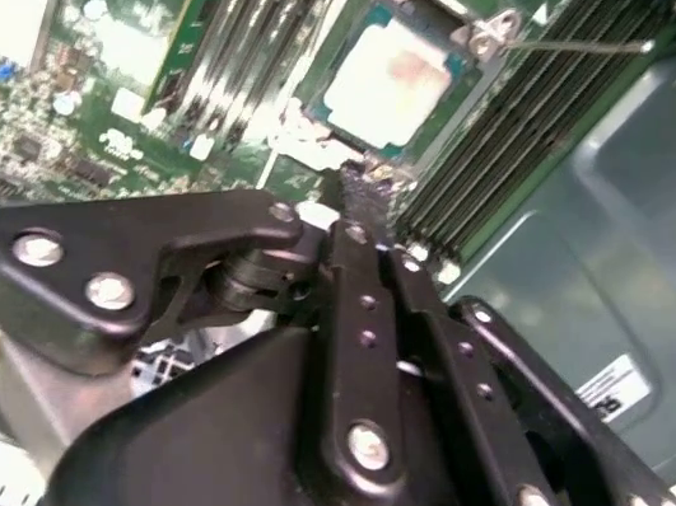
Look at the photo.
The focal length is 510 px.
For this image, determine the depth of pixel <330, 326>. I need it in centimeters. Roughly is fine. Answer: 8 cm.
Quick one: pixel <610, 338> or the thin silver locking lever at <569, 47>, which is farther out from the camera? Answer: The thin silver locking lever at <569, 47>.
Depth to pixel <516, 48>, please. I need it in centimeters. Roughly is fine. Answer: 21 cm.
